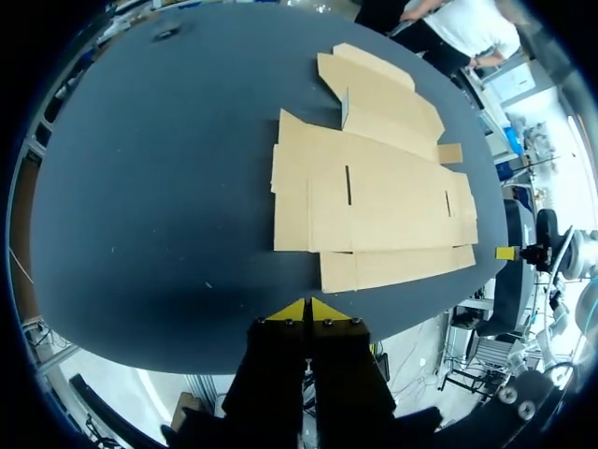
Point (225, 300) and point (329, 68): which is further from the camera? Use a full sentence.
Of point (225, 300) and point (329, 68), the one farther from the camera is point (329, 68).
What's the depth of point (167, 123) in this frame? Use a full sentence.
Looking through the camera, point (167, 123) is about 15 centimeters away.
Of the two, point (299, 265) and point (383, 250), which is closest to the camera? Use a full sentence.
Of point (299, 265) and point (383, 250), the camera is closer to point (299, 265).
what depth is point (380, 316) at
Use a full sentence.
The depth of point (380, 316) is 20 centimeters.
the depth at point (469, 242)? Use a full sentence.
Measured from the camera, point (469, 242) is 27 centimeters away.
How long would a straight line from point (299, 265) to point (380, 316) be? Use a full sentence.
The real-world distance between point (299, 265) and point (380, 316) is approximately 11 centimeters.
Let me check the distance from point (469, 242) to point (225, 300). Use a full sentence.
A string stretched from point (469, 242) to point (225, 300) would measure 38 centimeters.
